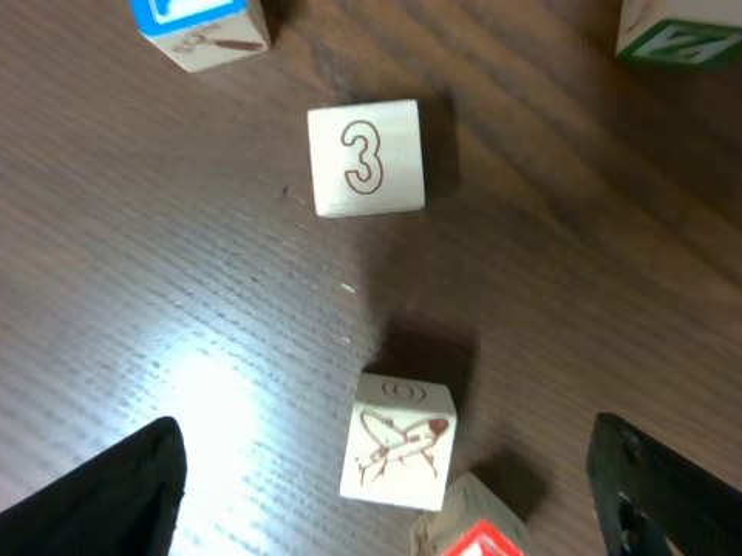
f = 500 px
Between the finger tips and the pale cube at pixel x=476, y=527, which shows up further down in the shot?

The pale cube at pixel x=476, y=527.

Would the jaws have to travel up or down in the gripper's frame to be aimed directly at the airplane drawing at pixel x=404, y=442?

Down.

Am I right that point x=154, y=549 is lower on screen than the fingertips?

Yes.

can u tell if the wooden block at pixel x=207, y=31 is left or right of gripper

Left.

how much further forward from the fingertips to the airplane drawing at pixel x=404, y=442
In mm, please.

39 mm.

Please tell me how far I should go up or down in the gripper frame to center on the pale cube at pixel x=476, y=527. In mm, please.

Down by 55 mm.

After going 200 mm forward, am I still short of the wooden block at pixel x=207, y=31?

No.

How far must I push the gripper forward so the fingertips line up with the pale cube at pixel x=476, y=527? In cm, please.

2.9 cm.

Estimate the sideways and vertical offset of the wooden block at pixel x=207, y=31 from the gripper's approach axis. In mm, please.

Left by 48 mm and up by 75 mm.

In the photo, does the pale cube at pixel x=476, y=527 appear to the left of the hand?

No.

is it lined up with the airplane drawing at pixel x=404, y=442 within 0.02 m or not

No.

